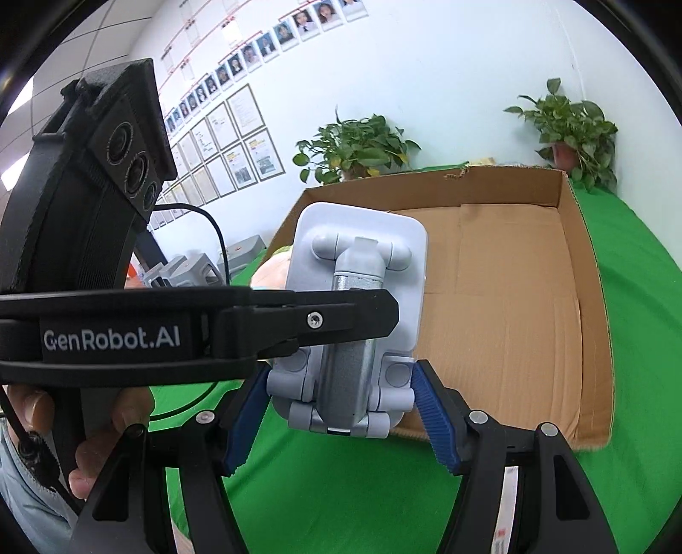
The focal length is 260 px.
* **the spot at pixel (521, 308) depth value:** 27.0 cm
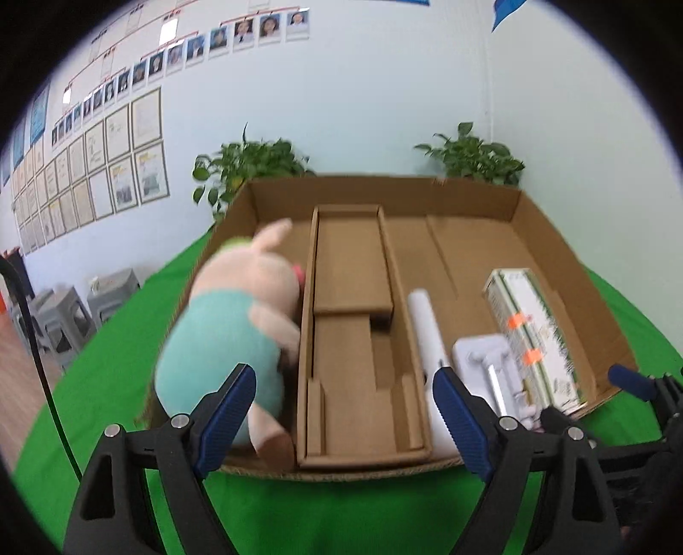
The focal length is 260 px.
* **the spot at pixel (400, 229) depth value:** 37.9 cm
